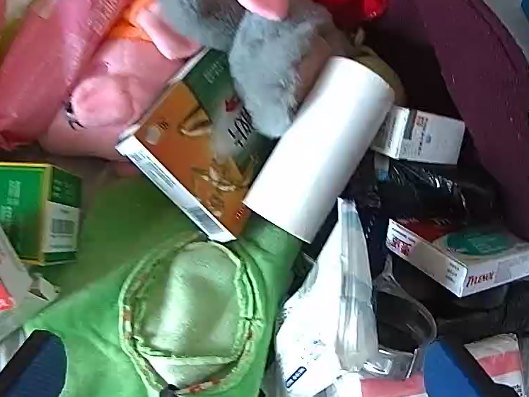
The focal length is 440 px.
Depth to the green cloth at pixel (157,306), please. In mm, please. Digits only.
248
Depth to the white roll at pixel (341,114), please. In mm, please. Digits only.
227
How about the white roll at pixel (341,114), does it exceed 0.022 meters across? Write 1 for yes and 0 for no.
1
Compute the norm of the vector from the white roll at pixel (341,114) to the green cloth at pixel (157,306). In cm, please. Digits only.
15.1
